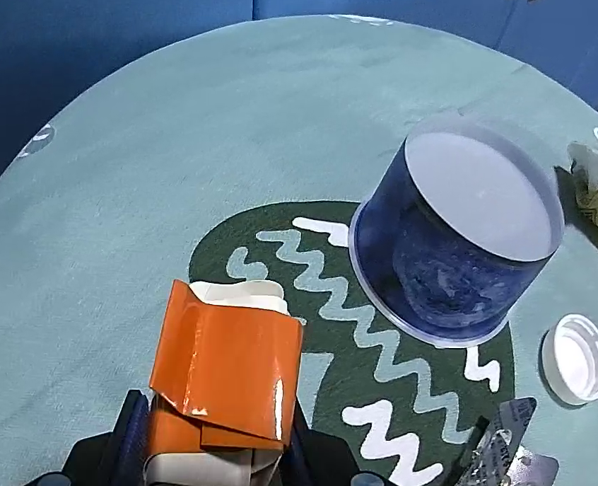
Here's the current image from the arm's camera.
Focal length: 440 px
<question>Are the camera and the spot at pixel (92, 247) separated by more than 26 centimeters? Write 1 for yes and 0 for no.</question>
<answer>0</answer>
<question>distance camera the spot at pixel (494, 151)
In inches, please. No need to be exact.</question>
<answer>roughly 7 inches</answer>
